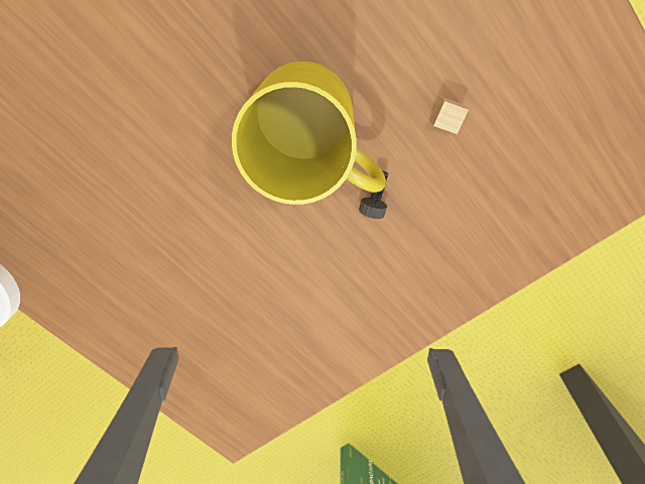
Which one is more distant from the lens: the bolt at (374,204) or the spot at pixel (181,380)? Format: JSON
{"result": "spot at pixel (181,380)"}

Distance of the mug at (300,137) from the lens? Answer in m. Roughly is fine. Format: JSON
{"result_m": 0.41}

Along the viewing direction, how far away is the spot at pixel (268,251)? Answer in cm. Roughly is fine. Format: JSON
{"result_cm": 46}

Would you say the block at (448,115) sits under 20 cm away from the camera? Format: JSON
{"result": false}

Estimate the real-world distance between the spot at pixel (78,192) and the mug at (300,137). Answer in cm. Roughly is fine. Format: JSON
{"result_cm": 22}

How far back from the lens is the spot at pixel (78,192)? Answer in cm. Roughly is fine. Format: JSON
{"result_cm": 44}

